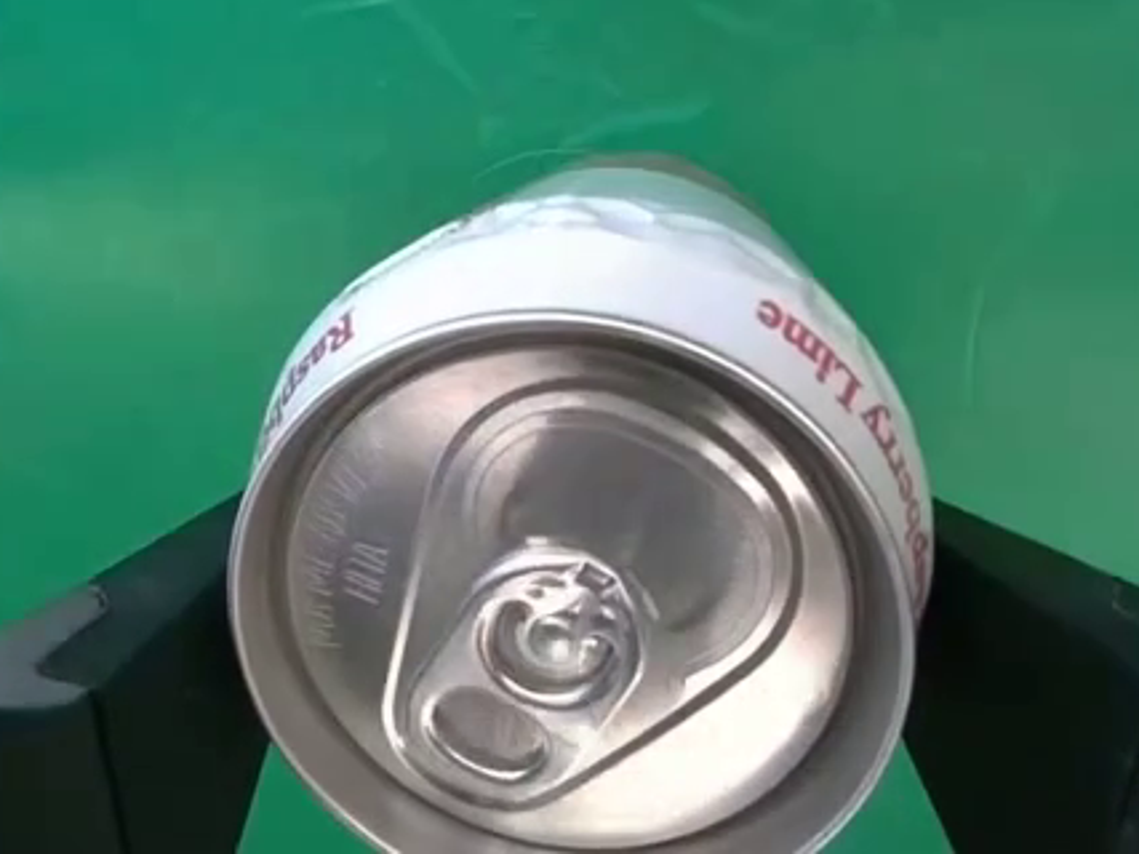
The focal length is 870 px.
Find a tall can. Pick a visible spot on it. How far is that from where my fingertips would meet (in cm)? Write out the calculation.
Where the fingertips would meet: at (594, 517), depth: about 10.9 cm
Tall can: at (582, 543), depth: about 7.7 cm
Forward = object depth - fingertip depth = 7.7 - 10.9 = -3.2 cm
Right of the fingertips: about -0.4 cm
Down from the fingertips: about -0.3 cm
Total distance = sqrt(forward^2 + right^2 + down^2) = sqrt((-3.2)^2 + (-0.4)^2 + (-0.3)^2) = 3.2 cm
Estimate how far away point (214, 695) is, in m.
0.076
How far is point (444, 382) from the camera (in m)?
0.076
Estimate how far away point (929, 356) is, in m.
0.192
